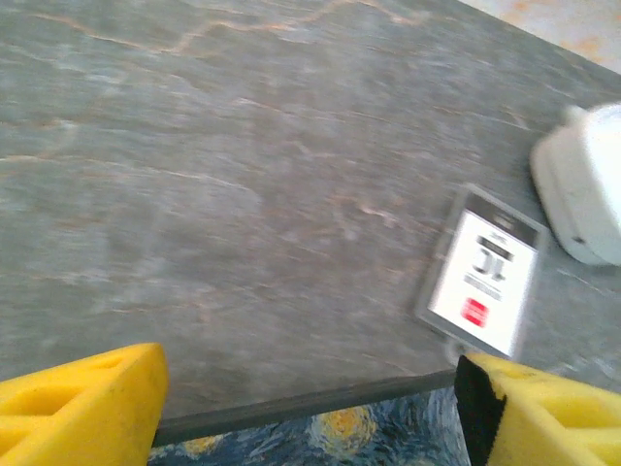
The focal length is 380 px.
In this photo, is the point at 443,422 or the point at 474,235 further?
the point at 474,235

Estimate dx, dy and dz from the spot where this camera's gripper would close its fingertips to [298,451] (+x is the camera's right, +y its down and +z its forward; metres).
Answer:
(-0.004, 0.056, 0.065)

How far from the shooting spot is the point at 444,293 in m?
0.191

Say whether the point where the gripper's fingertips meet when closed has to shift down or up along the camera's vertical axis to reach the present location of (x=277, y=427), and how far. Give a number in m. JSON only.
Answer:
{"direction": "down", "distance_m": 0.047}

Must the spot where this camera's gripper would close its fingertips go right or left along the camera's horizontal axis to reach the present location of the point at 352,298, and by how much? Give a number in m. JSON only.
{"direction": "right", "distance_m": 0.022}

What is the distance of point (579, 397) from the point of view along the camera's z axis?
69mm

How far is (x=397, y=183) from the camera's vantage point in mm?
224

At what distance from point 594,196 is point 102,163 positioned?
25.9cm

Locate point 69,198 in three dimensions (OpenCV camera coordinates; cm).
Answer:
(-11.2, -1.7, 18.0)

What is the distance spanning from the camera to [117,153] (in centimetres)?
19.3

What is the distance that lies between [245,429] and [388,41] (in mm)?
259

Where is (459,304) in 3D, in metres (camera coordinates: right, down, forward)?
(0.077, 0.035, 0.191)

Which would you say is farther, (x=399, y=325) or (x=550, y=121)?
(x=550, y=121)

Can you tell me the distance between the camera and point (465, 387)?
87 millimetres

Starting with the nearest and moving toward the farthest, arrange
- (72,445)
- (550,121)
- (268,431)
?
(72,445)
(268,431)
(550,121)

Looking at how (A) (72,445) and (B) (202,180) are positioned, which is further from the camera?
(B) (202,180)

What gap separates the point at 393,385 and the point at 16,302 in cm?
17.0

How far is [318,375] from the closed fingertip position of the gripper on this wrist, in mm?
86

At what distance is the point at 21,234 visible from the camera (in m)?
0.169

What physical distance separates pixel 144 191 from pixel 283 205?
0.231 ft

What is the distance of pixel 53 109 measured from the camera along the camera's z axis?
0.195 metres

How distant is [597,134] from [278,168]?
0.178 meters

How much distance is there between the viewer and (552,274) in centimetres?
22.4

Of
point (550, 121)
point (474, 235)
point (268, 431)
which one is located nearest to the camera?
point (268, 431)

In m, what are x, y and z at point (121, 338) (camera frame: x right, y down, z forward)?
(-0.079, 0.045, 0.162)

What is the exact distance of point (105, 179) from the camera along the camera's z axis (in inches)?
7.36

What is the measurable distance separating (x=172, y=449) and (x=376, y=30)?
28.0 cm
